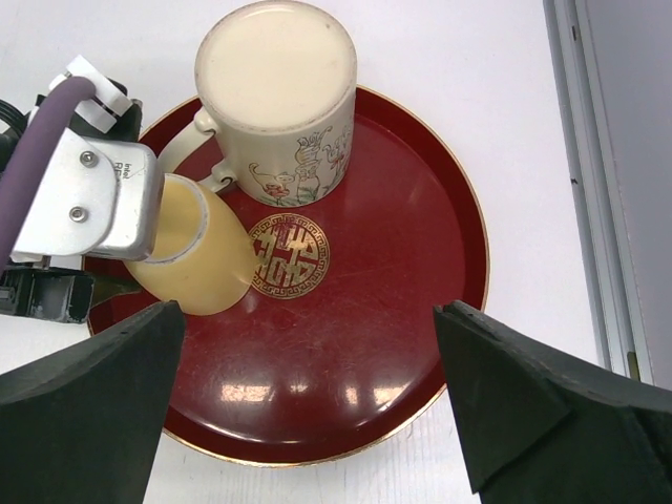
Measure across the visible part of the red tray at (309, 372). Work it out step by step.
Actual size ≈ 28.2 cm
Opposite edges: (292, 465), (395, 103)
Size in the image = √((395 - 292)² + (465 - 103)²) = 376 px
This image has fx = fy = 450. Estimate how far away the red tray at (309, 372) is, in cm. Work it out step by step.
Distance = focal length × actual size / size in the image = 450 × 28.2 / 376 = 33.8 cm
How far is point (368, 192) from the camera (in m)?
0.37
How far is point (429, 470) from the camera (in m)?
0.31
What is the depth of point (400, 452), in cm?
31.5
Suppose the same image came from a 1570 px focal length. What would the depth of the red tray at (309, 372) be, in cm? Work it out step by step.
Distance = focal length × actual size / size in the image = 1570 × 28.2 / 376 = 117.8 cm
